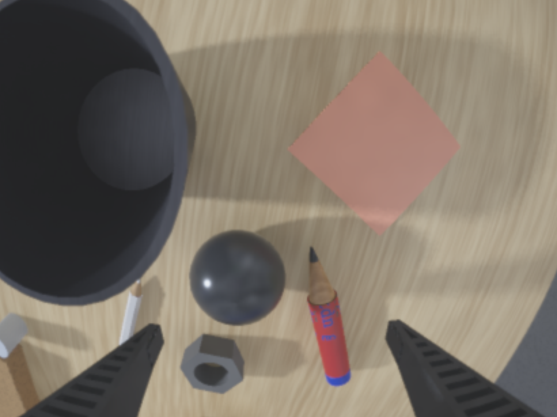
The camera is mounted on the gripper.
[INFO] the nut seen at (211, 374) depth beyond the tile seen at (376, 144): 3.0 cm
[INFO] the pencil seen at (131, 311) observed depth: 15.8 cm
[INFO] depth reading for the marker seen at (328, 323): 15.5 cm
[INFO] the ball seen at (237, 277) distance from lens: 11.7 cm
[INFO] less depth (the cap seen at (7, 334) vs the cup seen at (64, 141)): the cup
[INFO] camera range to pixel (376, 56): 13.0 cm
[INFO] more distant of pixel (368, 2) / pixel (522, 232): pixel (522, 232)
